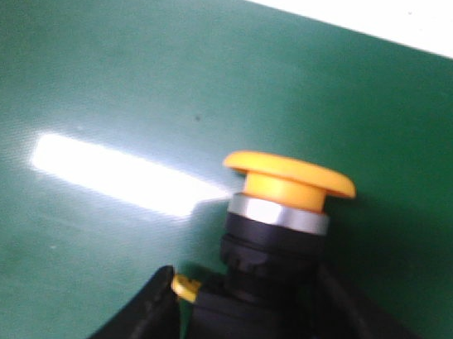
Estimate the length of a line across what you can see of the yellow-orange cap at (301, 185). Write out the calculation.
Real size ≈ 3.9 cm
Edges: (224, 164), (349, 198)
Size in the image = √((349 − 224)² + (198 − 164)²) = 130 px
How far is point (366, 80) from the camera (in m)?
0.14
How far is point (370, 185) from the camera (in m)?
0.14
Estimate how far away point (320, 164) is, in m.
0.14
